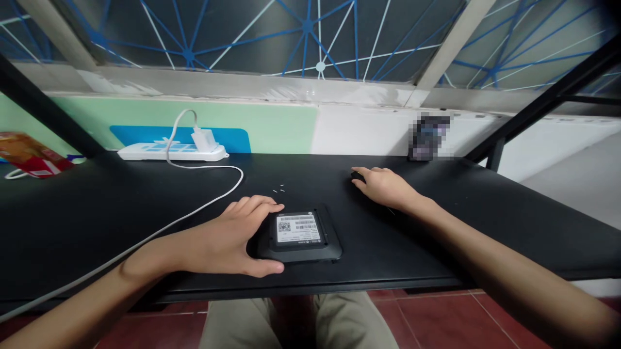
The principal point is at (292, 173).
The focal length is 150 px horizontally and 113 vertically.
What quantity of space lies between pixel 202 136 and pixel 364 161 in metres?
0.46

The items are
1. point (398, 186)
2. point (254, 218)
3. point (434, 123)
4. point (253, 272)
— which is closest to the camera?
point (253, 272)

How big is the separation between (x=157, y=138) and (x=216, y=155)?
0.18 metres

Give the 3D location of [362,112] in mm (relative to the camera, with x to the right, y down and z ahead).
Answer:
(185, -216, 407)

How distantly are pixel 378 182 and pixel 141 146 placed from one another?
573 mm

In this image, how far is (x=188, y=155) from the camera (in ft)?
1.25

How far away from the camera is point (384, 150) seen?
0.48 meters

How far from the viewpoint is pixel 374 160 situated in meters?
0.49

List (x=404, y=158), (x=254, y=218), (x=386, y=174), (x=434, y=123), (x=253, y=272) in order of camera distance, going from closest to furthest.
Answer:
1. (x=253, y=272)
2. (x=254, y=218)
3. (x=386, y=174)
4. (x=434, y=123)
5. (x=404, y=158)

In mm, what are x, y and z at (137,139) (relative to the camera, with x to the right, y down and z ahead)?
(-415, -124, 413)

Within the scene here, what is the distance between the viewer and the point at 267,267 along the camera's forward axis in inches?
6.60

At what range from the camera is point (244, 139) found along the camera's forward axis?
1.430 ft

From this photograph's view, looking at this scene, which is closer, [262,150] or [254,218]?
[254,218]

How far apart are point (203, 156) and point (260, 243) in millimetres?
316

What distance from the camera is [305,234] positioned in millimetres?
212

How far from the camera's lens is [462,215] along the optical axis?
44.8cm

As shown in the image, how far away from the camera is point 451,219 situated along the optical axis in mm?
208

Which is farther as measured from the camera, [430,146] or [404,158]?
[404,158]

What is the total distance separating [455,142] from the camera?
417 millimetres

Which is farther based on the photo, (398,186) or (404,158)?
(404,158)

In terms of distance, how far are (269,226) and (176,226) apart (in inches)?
5.39

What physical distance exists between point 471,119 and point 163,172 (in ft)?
2.71

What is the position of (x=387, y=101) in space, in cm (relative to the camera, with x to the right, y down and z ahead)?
(26.4, -26.8, 43.1)
